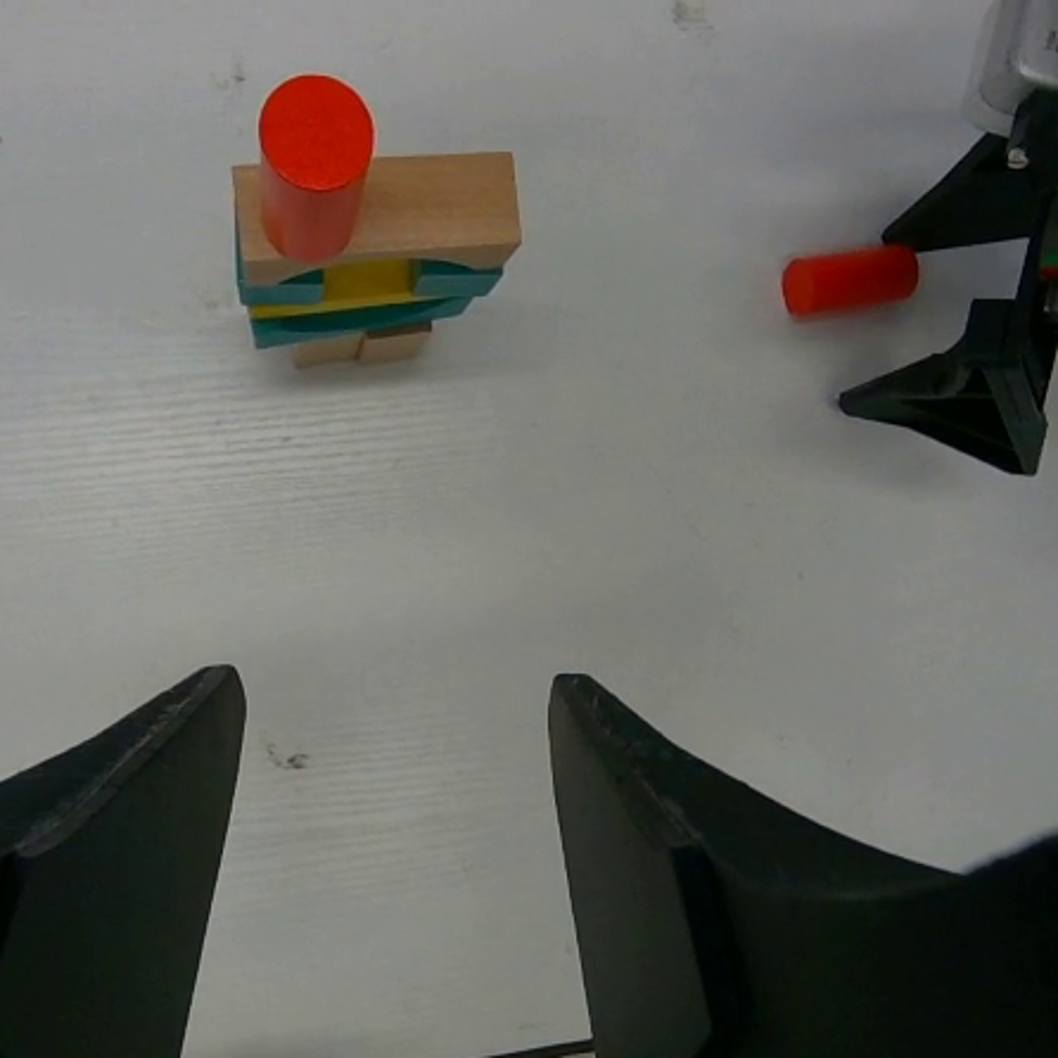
Operator: Can I get the width of the red cylinder at pixel (314,119), in cm? Roughly is fine.
Robot: 2 cm
Operator: I'd like to know which is nearer the camera: the red cylinder at pixel (314,119) or the wood block tower at pixel (361,247).
Robot: the red cylinder
